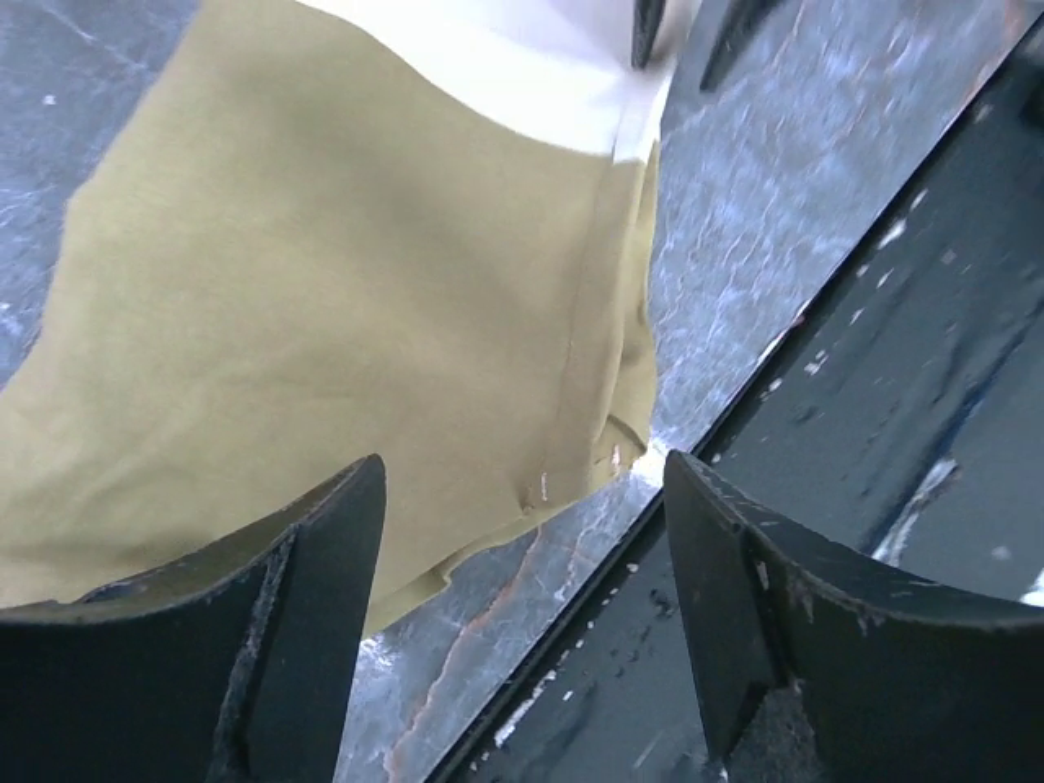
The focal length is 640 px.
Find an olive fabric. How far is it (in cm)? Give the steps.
Pixel: (323, 268)
Edges: (50, 295), (652, 338)
Size in the image = √((652 - 50)² + (338 - 295)²) = 604 px
Physical size ≈ 17.2 cm
Depth = focal length · physical size / size in the image = 640 · 17.2 / 604 = 18.2 cm
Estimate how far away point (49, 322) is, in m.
0.174
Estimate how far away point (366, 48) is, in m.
0.197
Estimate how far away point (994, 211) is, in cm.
23.0
